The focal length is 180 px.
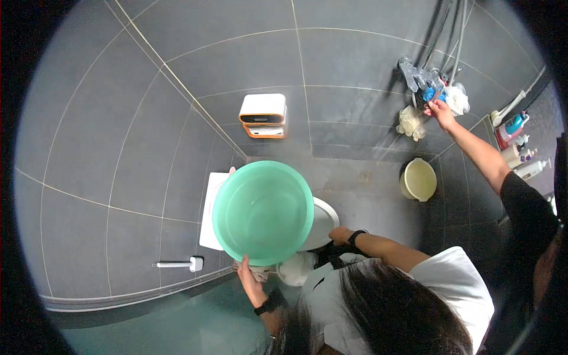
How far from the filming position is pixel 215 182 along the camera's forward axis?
0.882m

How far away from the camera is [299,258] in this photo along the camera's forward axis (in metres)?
1.125

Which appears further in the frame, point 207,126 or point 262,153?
point 262,153

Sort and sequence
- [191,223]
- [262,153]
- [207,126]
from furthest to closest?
[262,153]
[207,126]
[191,223]

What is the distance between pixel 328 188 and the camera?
5.002ft

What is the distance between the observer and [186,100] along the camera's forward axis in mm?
799

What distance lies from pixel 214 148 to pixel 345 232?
960 mm

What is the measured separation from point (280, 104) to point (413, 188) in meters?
1.193

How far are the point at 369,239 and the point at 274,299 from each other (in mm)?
315

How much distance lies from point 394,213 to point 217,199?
1384mm

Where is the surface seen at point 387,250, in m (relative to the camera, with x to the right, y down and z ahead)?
(0.222, 0.166, 0.358)

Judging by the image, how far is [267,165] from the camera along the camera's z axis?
59.0 centimetres

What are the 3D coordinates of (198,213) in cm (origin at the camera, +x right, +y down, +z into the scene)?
(-55.2, 20.4, 95.1)

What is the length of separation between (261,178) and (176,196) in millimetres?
495

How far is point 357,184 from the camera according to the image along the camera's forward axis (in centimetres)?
150.2

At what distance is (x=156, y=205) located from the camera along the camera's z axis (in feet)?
2.127

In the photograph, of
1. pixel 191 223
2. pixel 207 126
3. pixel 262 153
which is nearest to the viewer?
pixel 191 223

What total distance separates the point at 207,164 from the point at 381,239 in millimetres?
1023

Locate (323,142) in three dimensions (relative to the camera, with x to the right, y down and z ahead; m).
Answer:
(0.222, -0.260, 1.285)

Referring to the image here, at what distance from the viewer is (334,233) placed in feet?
2.043

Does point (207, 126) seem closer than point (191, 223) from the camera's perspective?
No

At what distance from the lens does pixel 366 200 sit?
1.453 m

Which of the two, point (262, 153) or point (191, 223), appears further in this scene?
point (262, 153)
